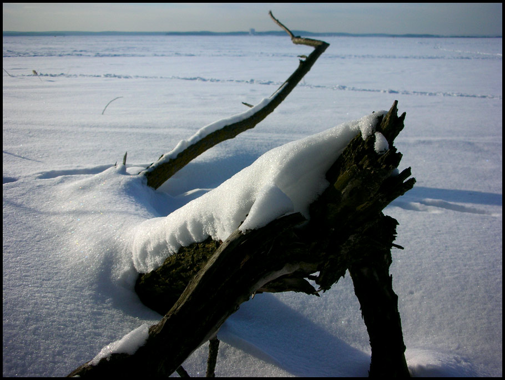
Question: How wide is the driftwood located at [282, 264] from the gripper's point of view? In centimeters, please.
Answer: 60.7

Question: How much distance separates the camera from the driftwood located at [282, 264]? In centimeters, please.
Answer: 82.8

